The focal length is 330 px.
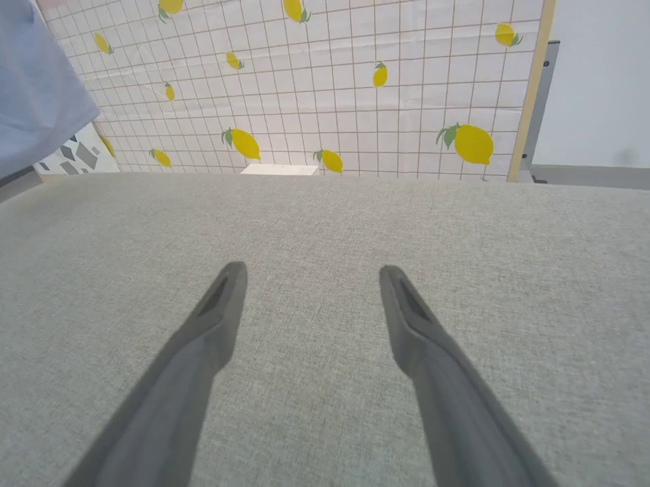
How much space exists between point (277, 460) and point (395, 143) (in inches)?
30.23

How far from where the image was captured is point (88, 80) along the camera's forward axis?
3.164 ft

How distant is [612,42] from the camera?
2.342 feet

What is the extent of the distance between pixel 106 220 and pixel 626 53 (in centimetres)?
102.2

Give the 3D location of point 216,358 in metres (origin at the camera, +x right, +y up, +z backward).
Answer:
(-0.026, -0.028, -0.079)

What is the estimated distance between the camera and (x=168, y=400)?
62 millimetres

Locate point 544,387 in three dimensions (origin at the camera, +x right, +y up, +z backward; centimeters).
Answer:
(9.4, -6.2, -14.7)

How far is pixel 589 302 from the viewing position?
0.182 metres

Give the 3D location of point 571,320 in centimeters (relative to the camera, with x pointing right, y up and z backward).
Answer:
(12.4, -3.9, -17.3)

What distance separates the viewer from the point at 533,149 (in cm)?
88.9

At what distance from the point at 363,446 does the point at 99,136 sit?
1339mm

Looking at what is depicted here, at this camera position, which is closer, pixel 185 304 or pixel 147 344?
pixel 147 344

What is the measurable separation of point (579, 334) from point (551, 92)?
2.807 feet

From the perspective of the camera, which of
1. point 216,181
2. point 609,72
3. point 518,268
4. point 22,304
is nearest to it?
point 518,268

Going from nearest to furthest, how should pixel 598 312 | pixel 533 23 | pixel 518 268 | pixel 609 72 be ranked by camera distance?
1. pixel 598 312
2. pixel 518 268
3. pixel 533 23
4. pixel 609 72

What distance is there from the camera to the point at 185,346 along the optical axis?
0.240 feet

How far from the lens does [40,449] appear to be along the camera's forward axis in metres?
0.146

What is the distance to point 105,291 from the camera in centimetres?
23.1

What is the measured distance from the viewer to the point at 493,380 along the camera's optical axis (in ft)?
0.497

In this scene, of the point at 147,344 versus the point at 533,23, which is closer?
the point at 147,344

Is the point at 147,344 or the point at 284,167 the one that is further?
the point at 284,167

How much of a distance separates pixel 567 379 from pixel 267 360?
5.36 inches

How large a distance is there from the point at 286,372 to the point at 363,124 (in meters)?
0.735
